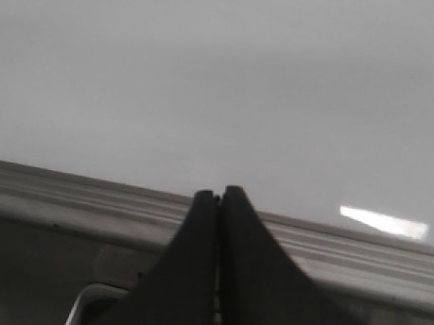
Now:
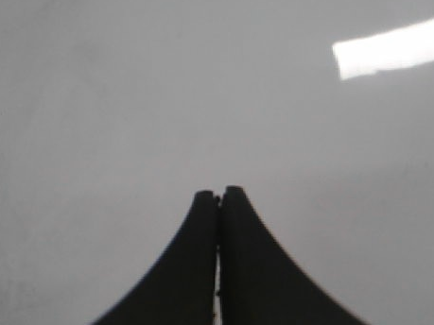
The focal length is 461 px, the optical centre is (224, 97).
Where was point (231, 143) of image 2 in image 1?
out of view
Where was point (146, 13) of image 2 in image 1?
out of view
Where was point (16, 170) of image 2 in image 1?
out of view
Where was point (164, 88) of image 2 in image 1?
out of view
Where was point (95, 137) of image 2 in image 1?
out of view
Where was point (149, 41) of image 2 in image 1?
out of view
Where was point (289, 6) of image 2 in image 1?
out of view
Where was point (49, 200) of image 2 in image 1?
out of view
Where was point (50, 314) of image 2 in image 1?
out of view
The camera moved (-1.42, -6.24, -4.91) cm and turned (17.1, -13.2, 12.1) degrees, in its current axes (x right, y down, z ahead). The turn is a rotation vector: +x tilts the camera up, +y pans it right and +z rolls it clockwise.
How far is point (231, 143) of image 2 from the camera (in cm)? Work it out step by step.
In image 1: out of view, so can't triangulate
Depth by eye ~ 27.0 cm
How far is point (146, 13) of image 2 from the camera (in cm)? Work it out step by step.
In image 1: out of view, so can't triangulate
Depth by eye ~ 33.2 cm
